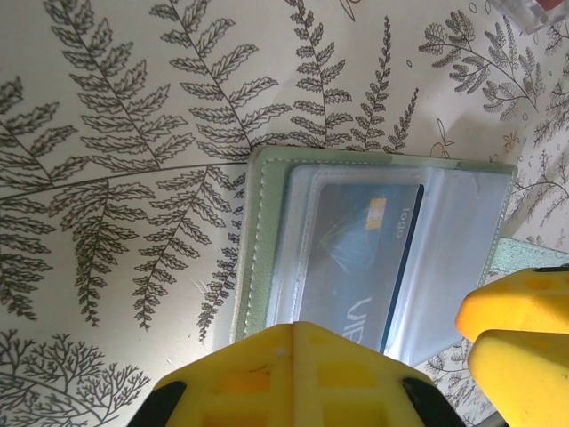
Operator: Checking: how far is the spot at (268,177) from my camera right now in m? Just the number.
Robot: 0.093
Operator: Give the depth of the spot at (111,188) relative to the camera. Use m. Just the number.
Robot: 0.076
Operator: As seen in the photo, which lies farther from the camera: the spot at (442,237) or the spot at (140,190)?
Robot: spot at (442,237)
Operator: The spot at (452,201) further away than the spot at (287,318)? True or false?
Robot: True
Operator: How far does the spot at (111,188) sit from the spot at (442,237) in m? Just the number.
Robot: 0.131
Operator: What's the camera depth reading for the spot at (307,211) in m? Just the number.
Robot: 0.104
